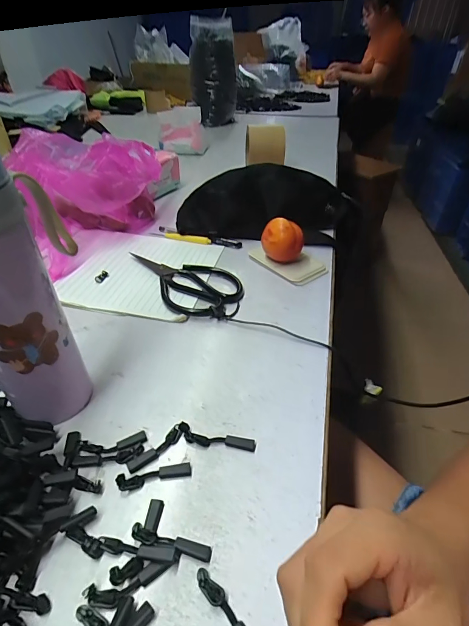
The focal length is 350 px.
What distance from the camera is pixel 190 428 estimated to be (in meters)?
0.297

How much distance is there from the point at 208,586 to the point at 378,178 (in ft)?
5.674

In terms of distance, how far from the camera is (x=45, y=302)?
25.4 cm

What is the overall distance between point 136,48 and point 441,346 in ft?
6.688

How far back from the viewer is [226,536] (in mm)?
236

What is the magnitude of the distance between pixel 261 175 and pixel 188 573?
1.672 feet

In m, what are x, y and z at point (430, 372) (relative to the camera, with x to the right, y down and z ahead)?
(0.937, 0.286, 1.672)

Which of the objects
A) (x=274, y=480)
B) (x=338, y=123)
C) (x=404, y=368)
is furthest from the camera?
(x=404, y=368)

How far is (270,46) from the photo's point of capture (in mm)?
1812

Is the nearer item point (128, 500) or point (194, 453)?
point (128, 500)

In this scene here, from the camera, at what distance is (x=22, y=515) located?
0.756ft

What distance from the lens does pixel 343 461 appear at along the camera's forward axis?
437 millimetres

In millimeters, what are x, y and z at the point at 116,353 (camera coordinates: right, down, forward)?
(-124, 42, 367)

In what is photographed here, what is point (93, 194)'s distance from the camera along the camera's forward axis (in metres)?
0.504

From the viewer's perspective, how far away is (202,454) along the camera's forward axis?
0.922ft

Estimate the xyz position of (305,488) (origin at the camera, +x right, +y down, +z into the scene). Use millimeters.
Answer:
(53, 131, 261)

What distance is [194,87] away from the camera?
1120mm

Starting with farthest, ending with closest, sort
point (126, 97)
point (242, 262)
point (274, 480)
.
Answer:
point (126, 97) → point (242, 262) → point (274, 480)

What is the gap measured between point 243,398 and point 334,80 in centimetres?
273.9

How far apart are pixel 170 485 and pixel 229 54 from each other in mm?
1246

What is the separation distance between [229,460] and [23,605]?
0.492ft

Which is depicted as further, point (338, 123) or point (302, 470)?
point (338, 123)

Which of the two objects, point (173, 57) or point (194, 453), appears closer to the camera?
point (194, 453)
